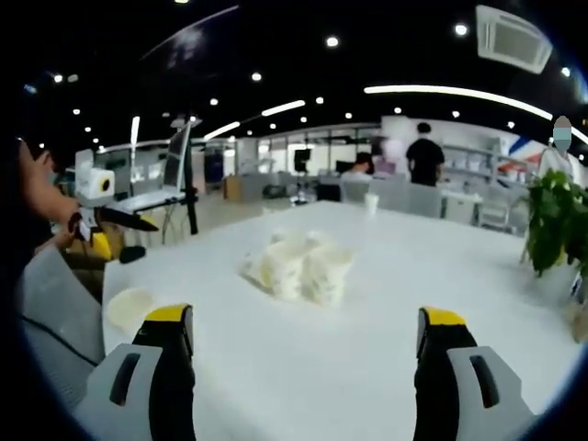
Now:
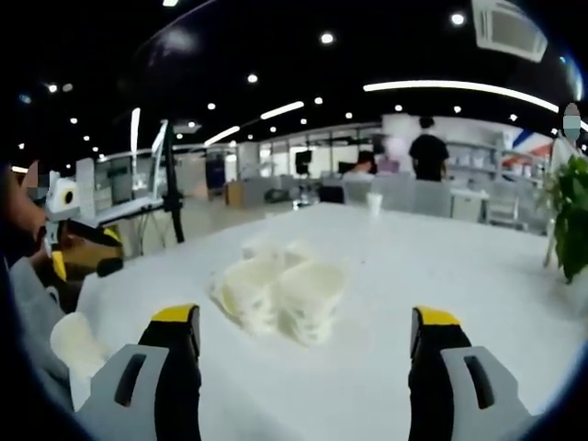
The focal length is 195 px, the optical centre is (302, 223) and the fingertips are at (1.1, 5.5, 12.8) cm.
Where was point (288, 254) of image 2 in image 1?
[308, 240]
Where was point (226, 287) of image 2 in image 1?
[266, 260]
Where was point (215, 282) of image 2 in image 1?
[252, 260]
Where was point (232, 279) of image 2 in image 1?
[273, 254]
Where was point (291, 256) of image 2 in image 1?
[311, 241]
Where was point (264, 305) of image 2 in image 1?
[296, 274]
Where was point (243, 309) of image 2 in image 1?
[279, 278]
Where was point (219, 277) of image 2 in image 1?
[257, 256]
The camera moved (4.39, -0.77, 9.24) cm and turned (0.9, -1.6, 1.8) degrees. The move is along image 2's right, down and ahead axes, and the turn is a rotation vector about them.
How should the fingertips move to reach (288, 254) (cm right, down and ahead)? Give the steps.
In image 1: (308, 240)
Lens distortion: small
With the camera's turn undone = (308, 240) rotated by (-0.9, 1.6, -1.8) degrees = (314, 243)
Shift in x = 314 − 288 = 26 px
Pixels from centre = 314 − 302 = 12 px
Depth = (focal length × move right − pixels from centre × move ahead) / shift = (195 × 4.39 − 12 × 9.24) / 26 = (856.05 − 110.88) / 26 = 745.17 / 26 = 28.7 cm
Right of the camera = (x − centre x) × depth / focal length = (288 − 302) × 28.7 / 195 = -2.1 cm
Down from the camera = (y − centre y) × depth / focal length = (254 − 223) × 28.7 / 195 = 4.6 cm
Offset = (right, down, depth) − fingertips = (-2.1, 4.6, 28.7) − (1.1, 5.5, 12.8) = (-3.2, -0.9, 15.9) cm
Would closing now pinch that exact spot? no
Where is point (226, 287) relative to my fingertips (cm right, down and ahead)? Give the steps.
In image 1: (266, 260)
Lens distortion: too large to triangulate
Depth ≈ 21.0 cm
Right of the camera ≈ -9.1 cm
Down from the camera ≈ 7.5 cm
Offset = (right, down, depth) − fingertips = (-9.1, 7.5, 21.0) − (1.1, 5.5, 12.8) = (-10.2, 2.0, 8.2) cm
Would closing now pinch that exact spot? no
